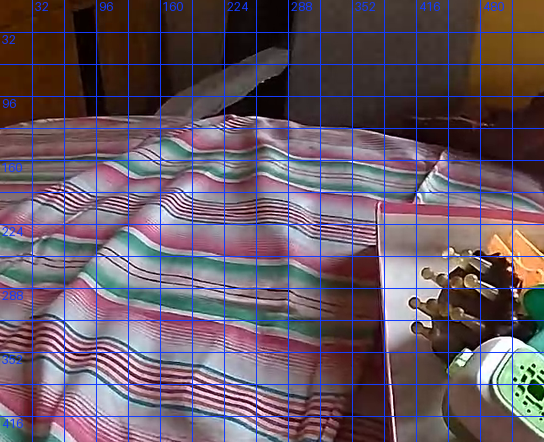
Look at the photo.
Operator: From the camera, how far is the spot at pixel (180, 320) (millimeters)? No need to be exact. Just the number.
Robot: 311
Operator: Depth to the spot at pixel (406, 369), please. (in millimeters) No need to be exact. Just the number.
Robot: 252
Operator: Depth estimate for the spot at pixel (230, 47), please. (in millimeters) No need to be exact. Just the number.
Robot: 1233
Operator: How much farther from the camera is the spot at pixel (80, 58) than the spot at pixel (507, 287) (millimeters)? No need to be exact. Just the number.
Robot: 940
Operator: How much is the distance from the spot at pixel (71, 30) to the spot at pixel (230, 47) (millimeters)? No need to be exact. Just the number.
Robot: 387
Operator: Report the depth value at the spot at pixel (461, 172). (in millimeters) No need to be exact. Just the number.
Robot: 467
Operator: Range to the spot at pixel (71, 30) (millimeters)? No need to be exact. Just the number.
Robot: 1116
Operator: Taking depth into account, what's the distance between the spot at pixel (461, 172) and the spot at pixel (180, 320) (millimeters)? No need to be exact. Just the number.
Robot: 299
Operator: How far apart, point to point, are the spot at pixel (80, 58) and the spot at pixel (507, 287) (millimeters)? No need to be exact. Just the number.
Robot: 1188
